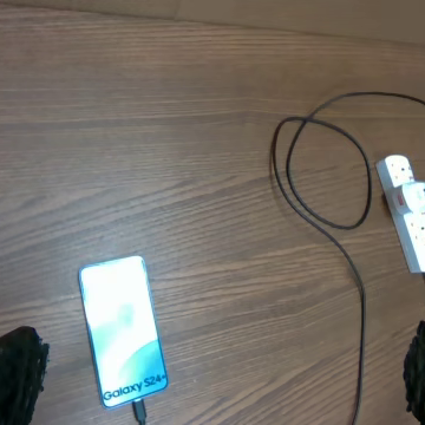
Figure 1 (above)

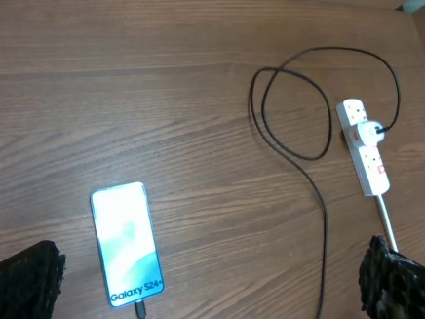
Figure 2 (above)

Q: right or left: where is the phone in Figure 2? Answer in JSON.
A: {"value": "left"}
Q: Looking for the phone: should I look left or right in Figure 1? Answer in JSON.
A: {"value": "left"}
